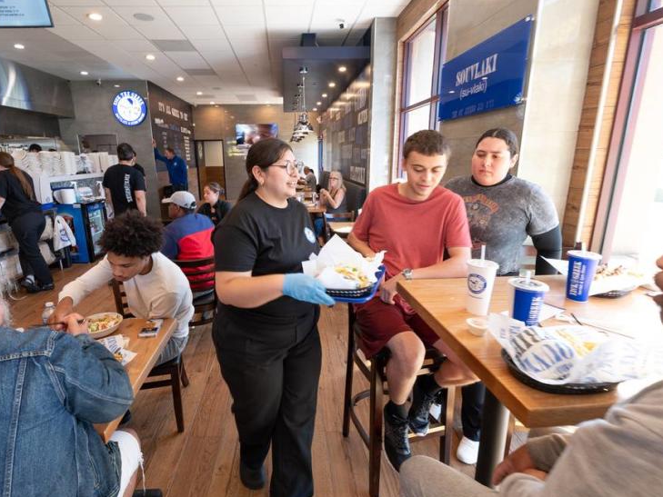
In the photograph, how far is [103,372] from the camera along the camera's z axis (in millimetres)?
1049

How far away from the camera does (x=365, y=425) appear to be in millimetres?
2361

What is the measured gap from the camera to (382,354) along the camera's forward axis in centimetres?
173

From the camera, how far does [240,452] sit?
1.96 m

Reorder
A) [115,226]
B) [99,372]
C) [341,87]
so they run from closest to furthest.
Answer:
1. [99,372]
2. [115,226]
3. [341,87]

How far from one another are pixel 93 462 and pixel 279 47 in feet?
22.6

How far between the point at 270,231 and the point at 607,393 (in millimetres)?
1090

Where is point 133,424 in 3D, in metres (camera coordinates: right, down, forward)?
(-1.34, 1.19, 2.32)

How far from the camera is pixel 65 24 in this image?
15.5 ft

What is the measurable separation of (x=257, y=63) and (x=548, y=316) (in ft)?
25.8

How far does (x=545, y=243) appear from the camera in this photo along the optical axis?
7.23ft

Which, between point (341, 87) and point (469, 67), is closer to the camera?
point (469, 67)

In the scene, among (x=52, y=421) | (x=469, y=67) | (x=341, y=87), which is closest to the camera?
(x=52, y=421)

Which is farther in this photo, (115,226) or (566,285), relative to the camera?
(115,226)

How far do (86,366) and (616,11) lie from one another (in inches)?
122

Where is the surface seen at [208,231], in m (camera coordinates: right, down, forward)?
(-1.06, -0.15, 3.01)

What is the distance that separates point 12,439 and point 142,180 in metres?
5.78

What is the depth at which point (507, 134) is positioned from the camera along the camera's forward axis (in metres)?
2.11

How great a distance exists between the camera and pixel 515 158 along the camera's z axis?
2.18 m

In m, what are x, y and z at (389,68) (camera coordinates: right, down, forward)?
(0.83, -2.69, 5.50)

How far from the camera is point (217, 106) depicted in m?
13.5

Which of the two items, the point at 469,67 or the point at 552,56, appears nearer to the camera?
the point at 552,56

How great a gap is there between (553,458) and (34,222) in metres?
5.79
